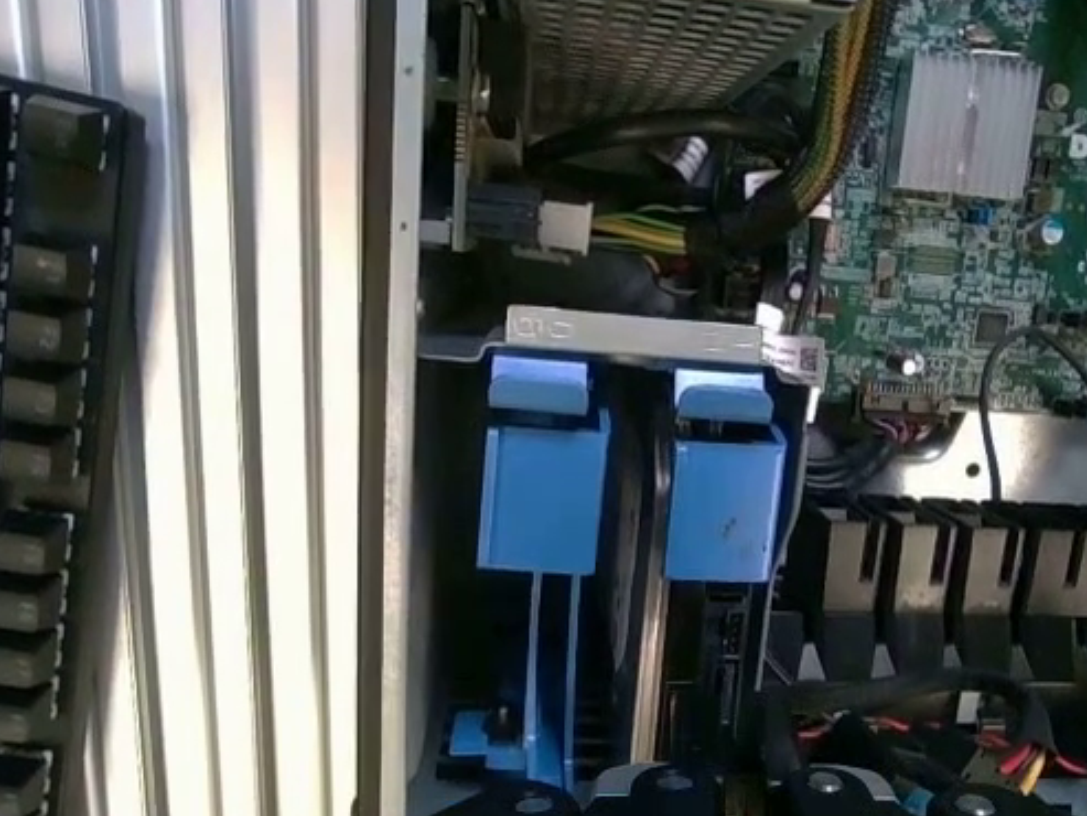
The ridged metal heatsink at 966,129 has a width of 47 mm.
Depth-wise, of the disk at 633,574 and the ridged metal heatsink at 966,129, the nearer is the disk.
